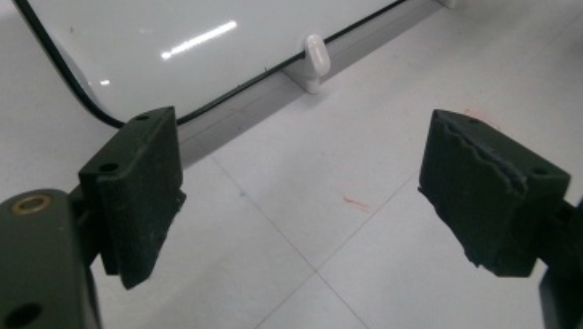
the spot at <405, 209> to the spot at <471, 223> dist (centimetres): 9.7
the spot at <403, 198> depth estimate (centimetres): 18.8
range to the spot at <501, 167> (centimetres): 7.8
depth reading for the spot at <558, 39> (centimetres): 30.3
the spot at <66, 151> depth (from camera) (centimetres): 16.6
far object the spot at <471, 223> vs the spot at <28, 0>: spot at <28, 0>
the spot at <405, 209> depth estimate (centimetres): 18.4
